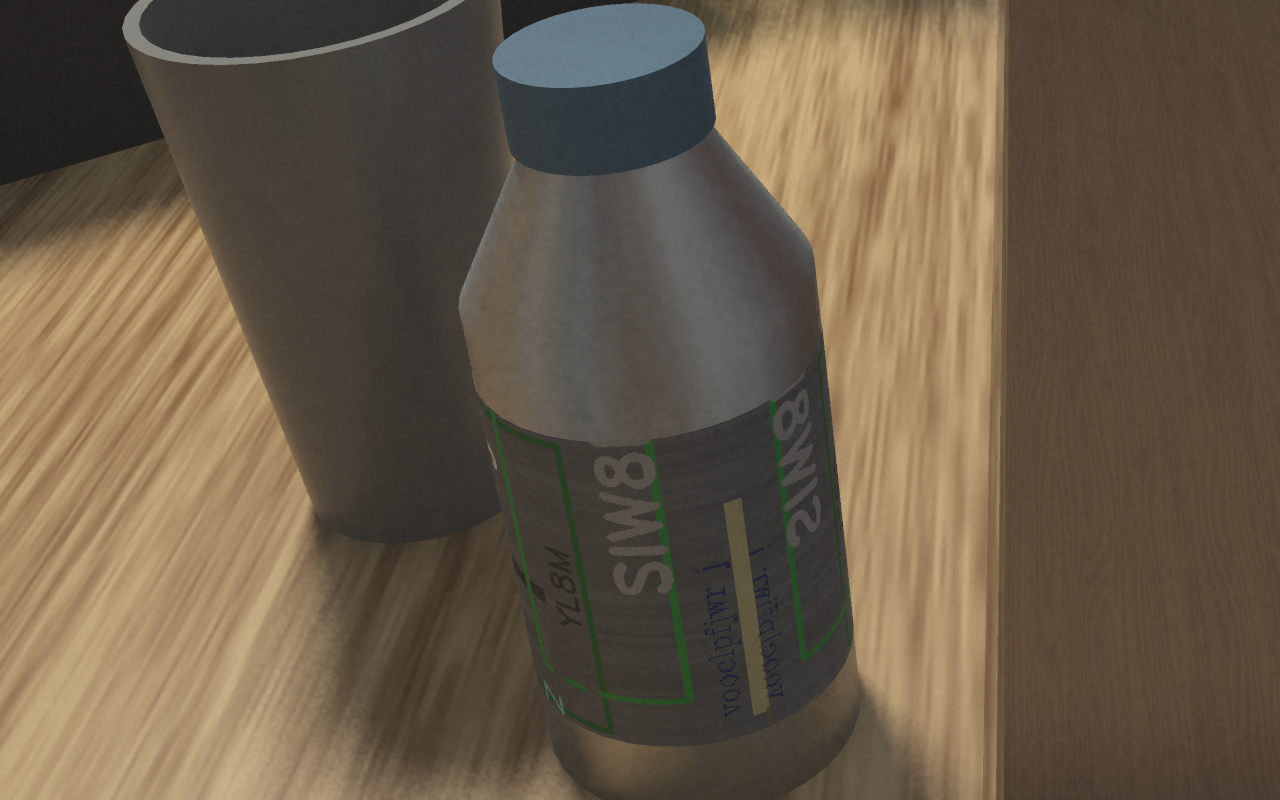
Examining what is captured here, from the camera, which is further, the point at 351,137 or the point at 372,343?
the point at 372,343

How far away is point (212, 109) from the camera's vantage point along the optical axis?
0.34 meters

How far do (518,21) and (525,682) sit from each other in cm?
32.0

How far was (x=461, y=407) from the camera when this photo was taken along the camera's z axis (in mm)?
379

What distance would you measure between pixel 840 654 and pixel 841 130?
9.51 inches

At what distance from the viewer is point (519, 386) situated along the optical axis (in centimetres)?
28.2

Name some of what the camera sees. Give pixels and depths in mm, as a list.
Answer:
- cup (346, 229): 350 mm

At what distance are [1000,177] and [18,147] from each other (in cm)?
28.3

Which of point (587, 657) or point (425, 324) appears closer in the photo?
point (587, 657)

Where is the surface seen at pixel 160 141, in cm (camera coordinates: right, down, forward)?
(-14.3, -7.7, 59.1)

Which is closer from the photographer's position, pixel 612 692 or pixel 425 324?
pixel 612 692

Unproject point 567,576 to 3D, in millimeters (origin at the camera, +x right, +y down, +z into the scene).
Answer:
(-11, 26, 298)

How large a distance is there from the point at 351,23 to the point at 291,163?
0.06 metres

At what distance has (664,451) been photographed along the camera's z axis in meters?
0.28

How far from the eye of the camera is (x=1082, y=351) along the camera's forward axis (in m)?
2.13

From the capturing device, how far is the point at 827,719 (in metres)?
0.32

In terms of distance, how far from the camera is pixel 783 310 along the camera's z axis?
0.28m

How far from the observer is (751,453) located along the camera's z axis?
0.936 ft
